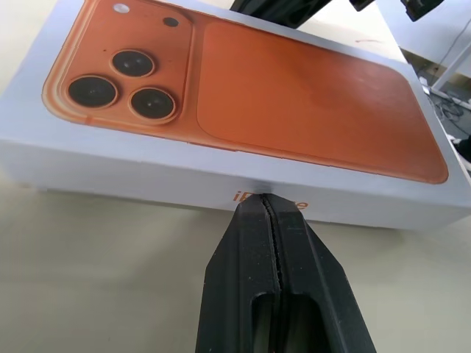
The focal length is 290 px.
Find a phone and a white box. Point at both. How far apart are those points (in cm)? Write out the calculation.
Phone: pixel (143, 66), depth ≈ 9.5 cm
White box: pixel (48, 152), depth ≈ 7.6 cm
Gap across the image ≈ 3.6 cm
Depth gap = 9.5 − 7.6 = 1.9 cm
Total distance = √(gap across the image² + depth gap²) = √(3.6² + 1.9²) = 4.1 cm
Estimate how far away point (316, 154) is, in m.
0.096
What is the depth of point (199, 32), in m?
0.113
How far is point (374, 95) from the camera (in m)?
0.126
